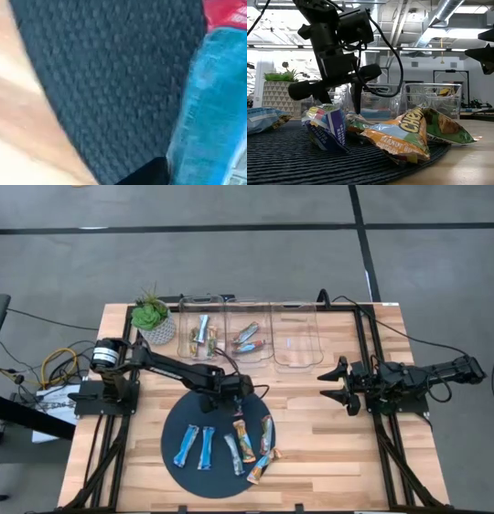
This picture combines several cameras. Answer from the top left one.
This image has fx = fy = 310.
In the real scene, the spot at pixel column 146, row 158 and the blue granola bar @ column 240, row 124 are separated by 0.056 m, point to point.
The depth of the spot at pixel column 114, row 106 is 0.138 m.
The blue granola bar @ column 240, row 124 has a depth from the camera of 0.087 m.
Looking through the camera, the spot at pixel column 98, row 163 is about 0.149 m away.
